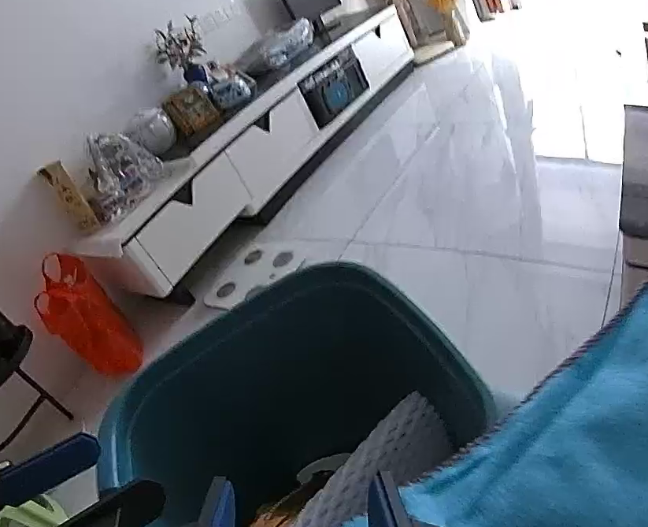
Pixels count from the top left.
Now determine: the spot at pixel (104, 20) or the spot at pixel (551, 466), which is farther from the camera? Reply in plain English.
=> In this photo, of the spot at pixel (104, 20) and the spot at pixel (551, 466), the more distant one is the spot at pixel (104, 20).
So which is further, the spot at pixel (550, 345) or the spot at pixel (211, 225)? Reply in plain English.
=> Seen from the camera, of the spot at pixel (550, 345) and the spot at pixel (211, 225) the further one is the spot at pixel (211, 225).
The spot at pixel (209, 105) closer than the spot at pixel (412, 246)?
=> Nope.
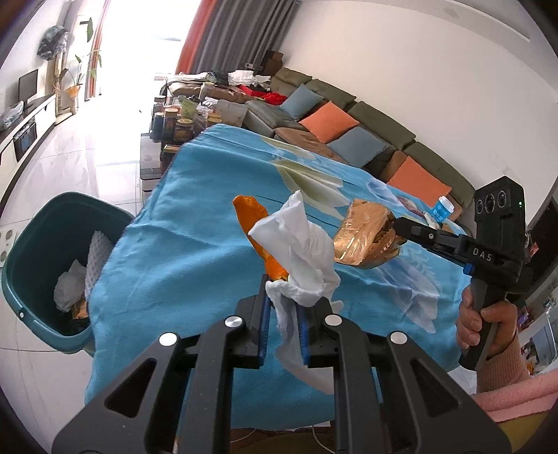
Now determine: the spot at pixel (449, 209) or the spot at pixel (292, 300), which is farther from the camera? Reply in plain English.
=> In this photo, of the spot at pixel (449, 209) and the spot at pixel (292, 300), the more distant one is the spot at pixel (449, 209).
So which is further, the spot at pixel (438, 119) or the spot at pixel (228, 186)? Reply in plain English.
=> Seen from the camera, of the spot at pixel (438, 119) and the spot at pixel (228, 186) the further one is the spot at pixel (438, 119).
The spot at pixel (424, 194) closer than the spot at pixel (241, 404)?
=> Nope.
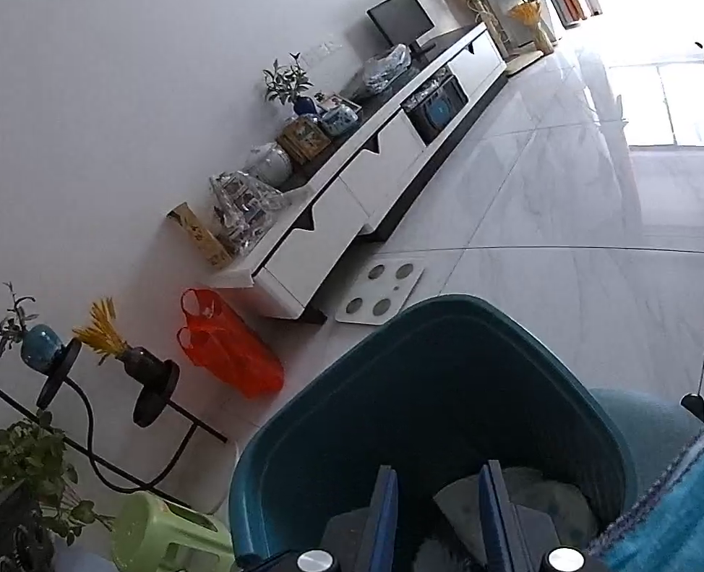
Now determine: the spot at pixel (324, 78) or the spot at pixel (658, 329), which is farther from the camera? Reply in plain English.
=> In this photo, of the spot at pixel (324, 78) and the spot at pixel (658, 329), the more distant one is the spot at pixel (324, 78).
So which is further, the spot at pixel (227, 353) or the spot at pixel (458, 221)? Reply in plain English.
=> Seen from the camera, of the spot at pixel (227, 353) and the spot at pixel (458, 221) the further one is the spot at pixel (458, 221).
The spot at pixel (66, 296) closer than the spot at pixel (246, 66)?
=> Yep.
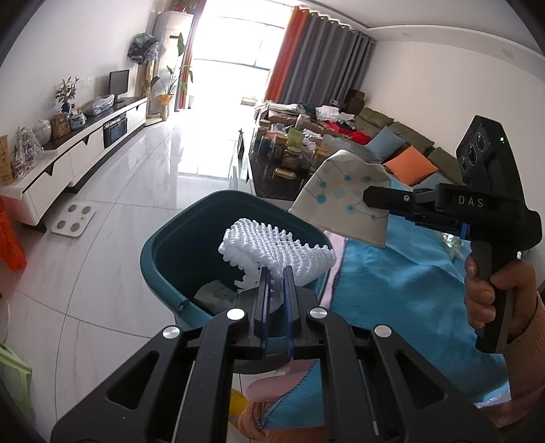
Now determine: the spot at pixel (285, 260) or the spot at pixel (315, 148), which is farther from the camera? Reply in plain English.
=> In this photo, of the spot at pixel (285, 260) and the spot at pixel (315, 148), the more distant one is the spot at pixel (315, 148).
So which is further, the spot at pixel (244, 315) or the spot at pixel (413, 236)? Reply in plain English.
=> Seen from the camera, of the spot at pixel (244, 315) and the spot at pixel (413, 236) the further one is the spot at pixel (413, 236).
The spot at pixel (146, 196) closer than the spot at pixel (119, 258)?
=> Nope.
